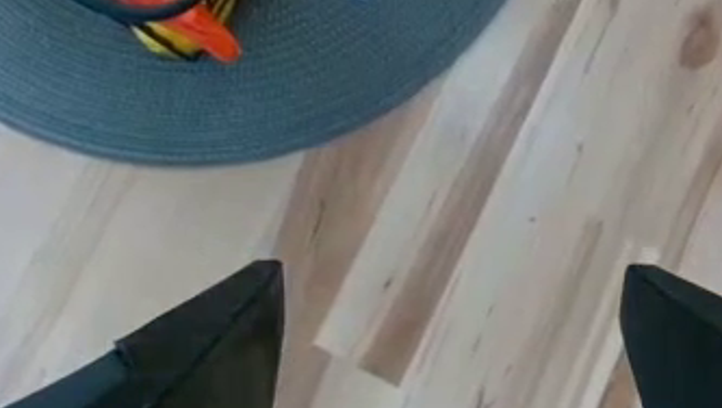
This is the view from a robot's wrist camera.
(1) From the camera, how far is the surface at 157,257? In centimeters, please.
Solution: 33.2 cm, roughly.
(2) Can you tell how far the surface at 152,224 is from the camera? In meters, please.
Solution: 0.334 m.
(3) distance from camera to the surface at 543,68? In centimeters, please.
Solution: Depth: 34.5 cm.
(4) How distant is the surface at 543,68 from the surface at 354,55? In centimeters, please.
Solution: That's roughly 9.5 cm.
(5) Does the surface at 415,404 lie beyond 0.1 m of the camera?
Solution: yes
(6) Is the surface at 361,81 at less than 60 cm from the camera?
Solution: yes
